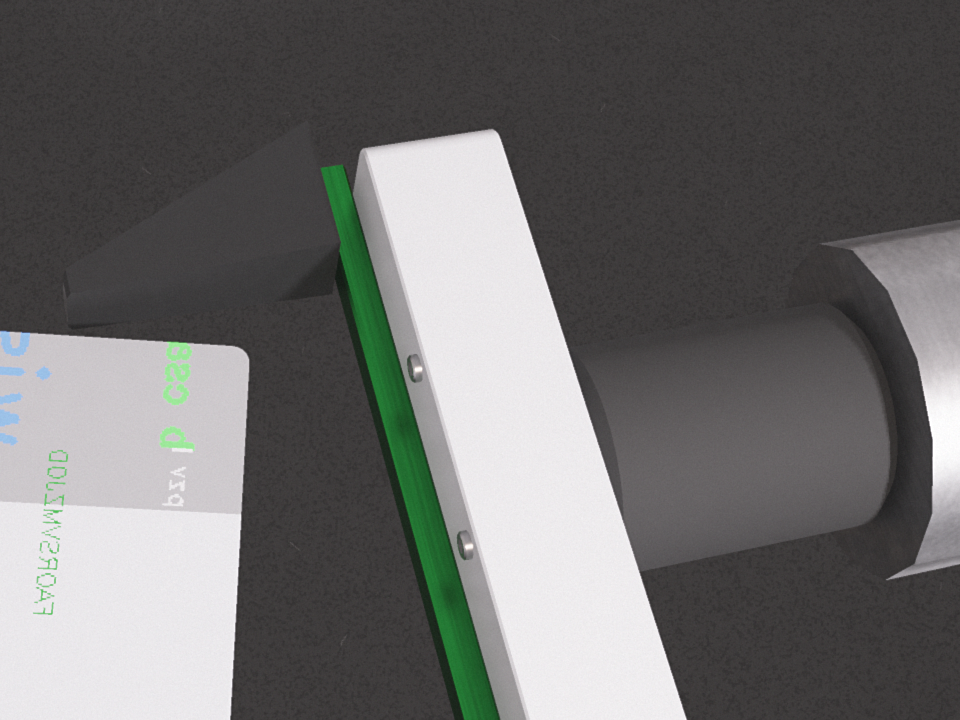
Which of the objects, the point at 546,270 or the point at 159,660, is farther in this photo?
the point at 546,270

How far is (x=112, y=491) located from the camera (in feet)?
1.191

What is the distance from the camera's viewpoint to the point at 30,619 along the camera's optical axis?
35.0cm

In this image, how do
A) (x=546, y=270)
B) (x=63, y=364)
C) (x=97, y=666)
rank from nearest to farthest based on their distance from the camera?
(x=97, y=666) → (x=63, y=364) → (x=546, y=270)

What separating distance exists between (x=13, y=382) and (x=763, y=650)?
3.420ft

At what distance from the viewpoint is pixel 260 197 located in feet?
1.262

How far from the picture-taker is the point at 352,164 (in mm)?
1553

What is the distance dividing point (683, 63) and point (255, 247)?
4.107 ft

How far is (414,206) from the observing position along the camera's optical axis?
14.71 inches

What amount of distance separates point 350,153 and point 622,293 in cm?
23.4

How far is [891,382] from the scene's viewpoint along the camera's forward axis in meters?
0.374

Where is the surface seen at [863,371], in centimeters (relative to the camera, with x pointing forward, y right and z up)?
(37.2, 6.8, -0.2)

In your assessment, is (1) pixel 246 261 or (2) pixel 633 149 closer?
(1) pixel 246 261

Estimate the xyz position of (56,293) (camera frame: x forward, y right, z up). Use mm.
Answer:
(1499, -304, 48)

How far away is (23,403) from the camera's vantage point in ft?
1.208

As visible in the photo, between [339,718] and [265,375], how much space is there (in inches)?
10.22

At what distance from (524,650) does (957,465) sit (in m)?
0.086

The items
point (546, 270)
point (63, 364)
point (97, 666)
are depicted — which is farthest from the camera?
point (546, 270)

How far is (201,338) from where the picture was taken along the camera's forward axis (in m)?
1.479

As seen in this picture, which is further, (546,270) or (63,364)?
(546,270)

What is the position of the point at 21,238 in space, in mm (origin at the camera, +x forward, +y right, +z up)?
(1522, -334, 89)

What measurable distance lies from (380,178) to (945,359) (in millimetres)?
105

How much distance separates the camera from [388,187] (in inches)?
14.75
